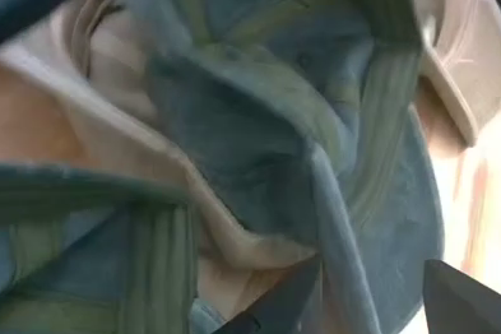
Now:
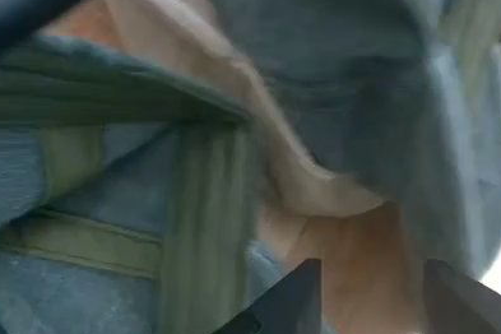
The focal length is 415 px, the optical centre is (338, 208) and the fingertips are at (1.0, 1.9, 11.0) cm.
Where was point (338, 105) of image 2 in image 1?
[254, 186]
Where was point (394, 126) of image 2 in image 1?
[300, 201]
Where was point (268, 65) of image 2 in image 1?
[197, 157]
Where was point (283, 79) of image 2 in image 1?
[210, 167]
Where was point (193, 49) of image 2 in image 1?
[134, 146]
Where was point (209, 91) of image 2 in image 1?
[149, 182]
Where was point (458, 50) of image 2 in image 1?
[377, 110]
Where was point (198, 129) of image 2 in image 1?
[144, 210]
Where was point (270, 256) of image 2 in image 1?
[211, 311]
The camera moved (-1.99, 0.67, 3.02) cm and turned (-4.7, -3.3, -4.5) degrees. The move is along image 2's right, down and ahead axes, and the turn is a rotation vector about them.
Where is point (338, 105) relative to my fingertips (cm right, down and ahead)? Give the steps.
In image 1: (254, 186)
Lens distortion: small
Corrected for the turn = (254, 186) rotated by (4.7, 3.3, 4.5) degrees = (281, 146)
Parallax in x = 281 - 338 = -57 px
Pixels from centre = 281 - 338 = -57 px
Depth = (focal length · move right - pixels from centre · move ahead) / parallax = (415 · (-1.99) - (-57) · 3.02) / (-57) = (-825.85 - (-172.14)) / (-57) = -653.71 / (-57) = 11.5 cm
Right of the camera = (x - centre x) · depth / focal length = (338 - 338) · 11.5 / 415 = 0.0 cm
Down from the camera = (y - centre y) · depth / focal length = (105 - 208) · 11.5 / 415 = -2.9 cm
Offset = (right, down, depth) - fingertips = (0.0, -2.9, 11.5) - (1.0, 1.9, 11.0) = (-1.0, -4.8, 0.5) cm
If I closed now, would that point be between the fingertips? no
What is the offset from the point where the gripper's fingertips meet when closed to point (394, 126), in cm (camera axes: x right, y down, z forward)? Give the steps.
In image 1: (300, 201)
Lens distortion: small
Corrected for the turn = (300, 201) rotated by (4.7, 3.3, 4.5) degrees = (326, 165)
Parallax in x = 326 - 394 = -68 px
Pixels from centre = 326 - 338 = -12 px
Depth = (focal length · move right - pixels from centre · move ahead) / parallax = (415 · (-1.99) - (-12) · 3.02) / (-68) = (-825.85 - (-36.24)) / (-68) = -789.61 / (-68) = 11.6 cm
Right of the camera = (x - centre x) · depth / focal length = (394 - 338) · 11.6 / 415 = 1.6 cm
Down from the camera = (y - centre y) · depth / focal length = (126 - 208) · 11.6 / 415 = -2.3 cm
Offset = (right, down, depth) - fingertips = (1.6, -2.3, 11.6) - (1.0, 1.9, 11.0) = (0.6, -4.2, 0.6) cm
If I closed now, would that point be between the fingertips? no
